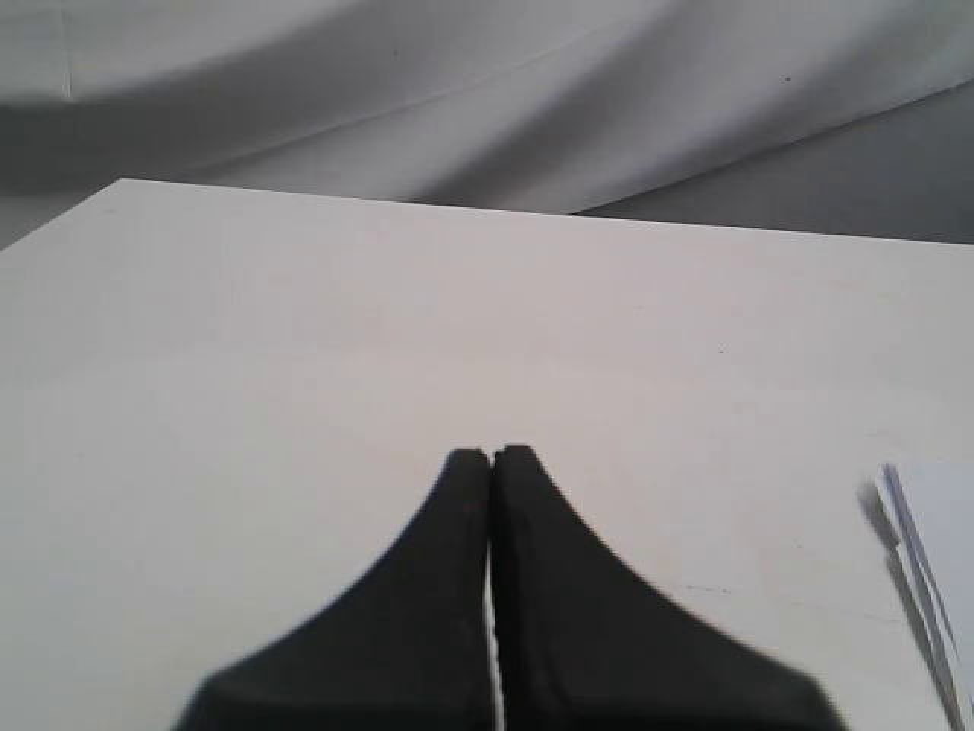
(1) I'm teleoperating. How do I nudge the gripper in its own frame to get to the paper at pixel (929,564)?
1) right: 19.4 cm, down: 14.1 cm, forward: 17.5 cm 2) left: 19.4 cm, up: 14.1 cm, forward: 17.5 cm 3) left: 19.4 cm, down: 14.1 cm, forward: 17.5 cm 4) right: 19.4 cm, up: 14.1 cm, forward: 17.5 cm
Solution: 1)
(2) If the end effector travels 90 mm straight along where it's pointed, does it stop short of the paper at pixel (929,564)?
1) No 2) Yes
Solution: 2)
